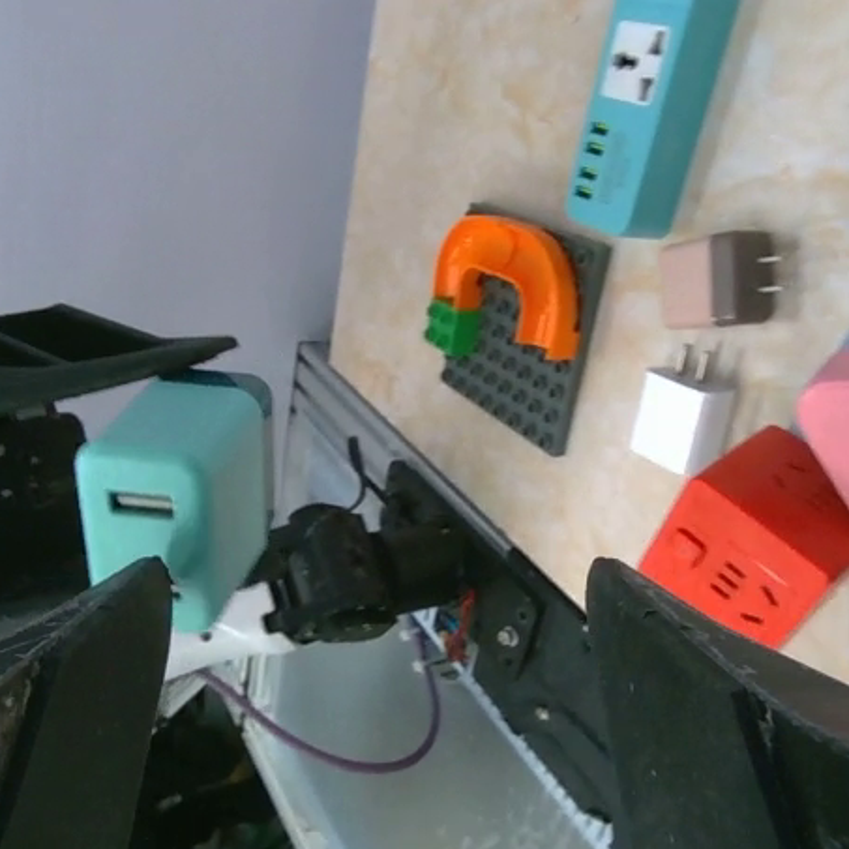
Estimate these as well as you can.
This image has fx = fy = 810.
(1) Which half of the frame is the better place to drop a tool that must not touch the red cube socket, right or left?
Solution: left
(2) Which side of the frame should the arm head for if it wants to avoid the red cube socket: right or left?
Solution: left
